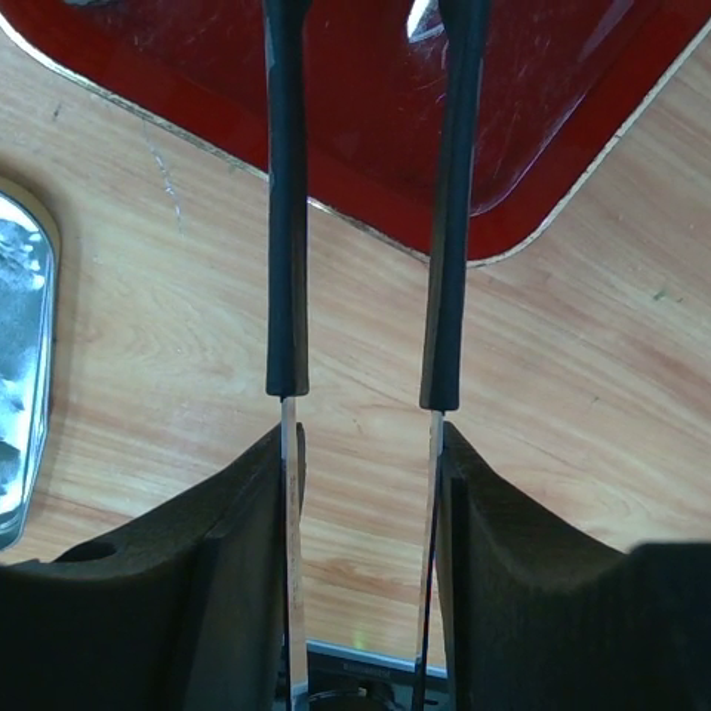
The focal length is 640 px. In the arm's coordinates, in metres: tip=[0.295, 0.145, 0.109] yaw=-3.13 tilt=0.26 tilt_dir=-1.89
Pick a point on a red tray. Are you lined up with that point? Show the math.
Red tray: at (582, 55)
Spot straight below the gripper: (352, 258)
Gap right in the picture ~ 0.069 m
Gap up in the picture ~ 0.066 m
Picture right, in the arm's axes = (cos(yaw), sin(yaw)) = (cos(-3.13), sin(-3.13)) = (-1.000, -0.012)
Picture up, in the arm's axes = (-sin(yaw), cos(yaw)) = (0.012, -1.000)
Move = gap right * picture right + gap up * picture up = 0.069 * (-1.000, -0.012) + 0.066 * (0.012, -1.000) = (-0.068, -0.067) m
New position = tip + move = (0.295, 0.145) + (-0.068, -0.067) = (0.227, 0.078) m
Length of the move = sqrt((-0.068)**2 + (-0.067)**2) = 0.095 m
Lined up (within 0.02 m)? 0.095 >= 0.02, so no
